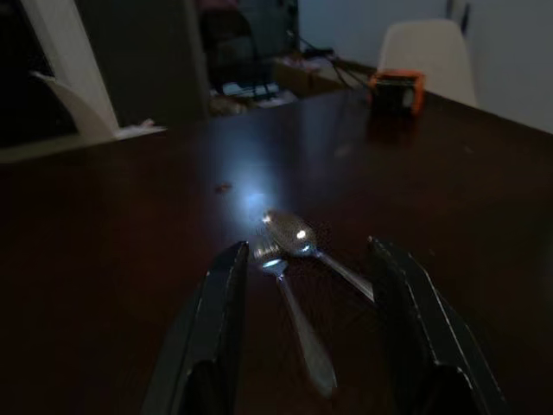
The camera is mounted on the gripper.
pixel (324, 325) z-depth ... 27 cm
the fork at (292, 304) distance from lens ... 29 cm
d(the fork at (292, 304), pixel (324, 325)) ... 3 cm
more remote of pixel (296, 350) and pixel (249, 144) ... pixel (249, 144)
